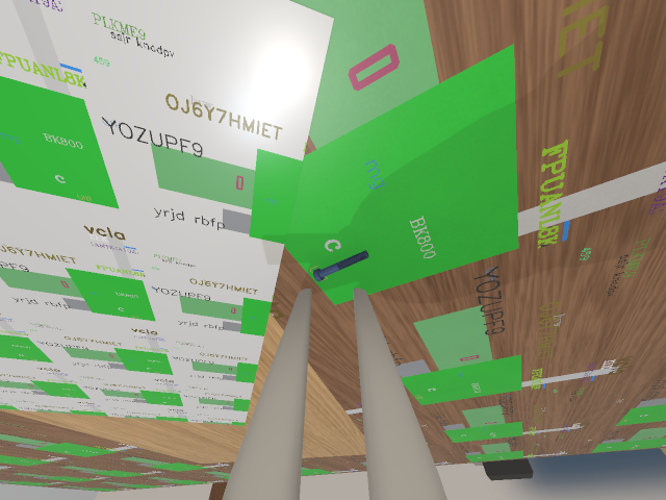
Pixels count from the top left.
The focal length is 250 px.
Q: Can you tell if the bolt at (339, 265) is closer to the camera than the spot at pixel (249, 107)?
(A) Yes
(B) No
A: (B) No
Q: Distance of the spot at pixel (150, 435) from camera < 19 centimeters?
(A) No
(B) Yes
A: (A) No
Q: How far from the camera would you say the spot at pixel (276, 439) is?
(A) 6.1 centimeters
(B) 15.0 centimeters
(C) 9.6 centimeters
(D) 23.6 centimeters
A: (A) 6.1 centimeters
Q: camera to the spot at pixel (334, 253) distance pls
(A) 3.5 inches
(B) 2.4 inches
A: (A) 3.5 inches
